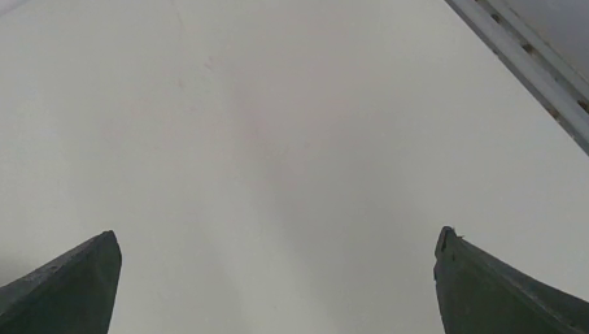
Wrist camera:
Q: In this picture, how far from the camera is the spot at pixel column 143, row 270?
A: Estimated at 17.4 in.
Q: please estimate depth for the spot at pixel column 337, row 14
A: Maybe 20.7 in.
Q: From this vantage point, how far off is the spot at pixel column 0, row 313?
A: 3.5 in.
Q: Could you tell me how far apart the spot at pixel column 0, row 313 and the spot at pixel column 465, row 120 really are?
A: Around 15.5 in.
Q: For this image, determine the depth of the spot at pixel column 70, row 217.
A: Depth: 19.3 in.
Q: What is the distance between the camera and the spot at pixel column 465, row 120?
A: Around 17.1 in.
